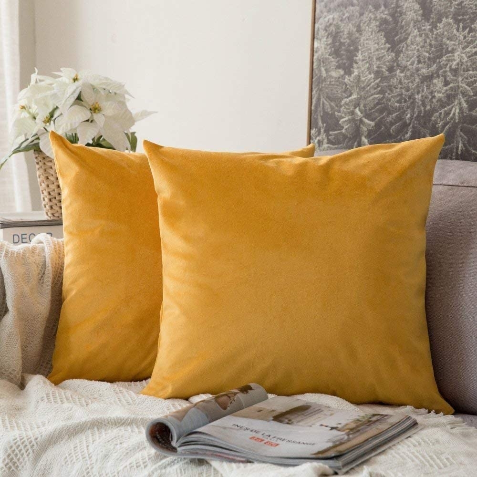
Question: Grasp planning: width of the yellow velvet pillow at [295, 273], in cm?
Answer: Approximately 39.3 cm.

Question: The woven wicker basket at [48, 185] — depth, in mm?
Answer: It's roughly 1836 mm from the lens.

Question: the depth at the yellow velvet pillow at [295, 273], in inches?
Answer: I'd say 54.4 in.

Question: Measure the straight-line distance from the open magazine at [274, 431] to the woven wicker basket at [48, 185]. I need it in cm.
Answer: I'd say 82.7 cm.

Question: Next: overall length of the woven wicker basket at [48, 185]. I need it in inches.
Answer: It measures roughly 5.3 in.

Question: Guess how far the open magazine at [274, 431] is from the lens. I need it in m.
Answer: The open magazine at [274, 431] sits about 1.215 m away.

